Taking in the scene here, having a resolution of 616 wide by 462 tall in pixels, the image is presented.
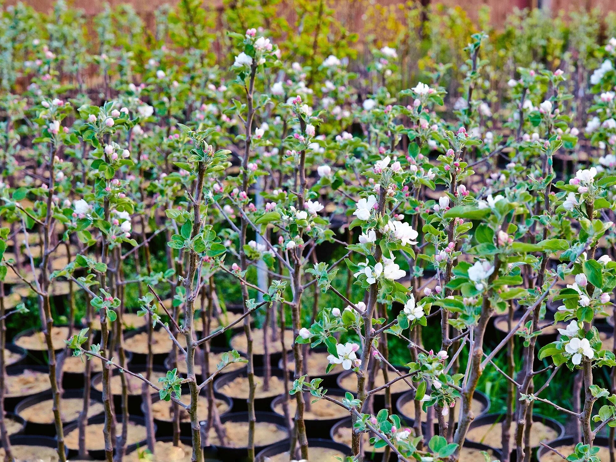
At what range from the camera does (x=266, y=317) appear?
3448 mm

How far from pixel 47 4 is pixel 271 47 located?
271 inches

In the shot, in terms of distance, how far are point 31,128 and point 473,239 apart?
2594 millimetres

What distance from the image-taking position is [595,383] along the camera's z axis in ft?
12.0

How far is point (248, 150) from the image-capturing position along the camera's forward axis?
2755 mm

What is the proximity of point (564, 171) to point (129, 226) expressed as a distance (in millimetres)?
3643

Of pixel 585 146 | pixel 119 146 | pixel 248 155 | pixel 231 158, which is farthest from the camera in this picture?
pixel 585 146

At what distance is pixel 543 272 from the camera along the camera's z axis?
2.18 metres

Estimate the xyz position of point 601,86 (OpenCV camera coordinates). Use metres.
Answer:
(1.33, -0.66, 3.23)

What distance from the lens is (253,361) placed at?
157 inches

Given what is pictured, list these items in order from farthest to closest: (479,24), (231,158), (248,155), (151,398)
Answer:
(479,24) → (231,158) → (151,398) → (248,155)

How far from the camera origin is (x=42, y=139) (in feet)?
8.64

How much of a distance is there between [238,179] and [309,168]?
3.60 feet

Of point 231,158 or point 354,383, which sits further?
point 231,158

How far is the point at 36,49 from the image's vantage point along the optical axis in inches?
192

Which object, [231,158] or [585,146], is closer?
[231,158]

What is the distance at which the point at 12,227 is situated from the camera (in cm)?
536

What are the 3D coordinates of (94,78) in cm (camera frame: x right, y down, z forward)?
(-258, -183, 867)

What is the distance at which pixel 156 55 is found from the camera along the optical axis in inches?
173

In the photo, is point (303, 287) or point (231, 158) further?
point (231, 158)

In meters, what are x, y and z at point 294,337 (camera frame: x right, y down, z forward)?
(-0.04, 0.34, 2.30)

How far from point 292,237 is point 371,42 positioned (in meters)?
6.78

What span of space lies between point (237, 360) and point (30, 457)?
1.71m
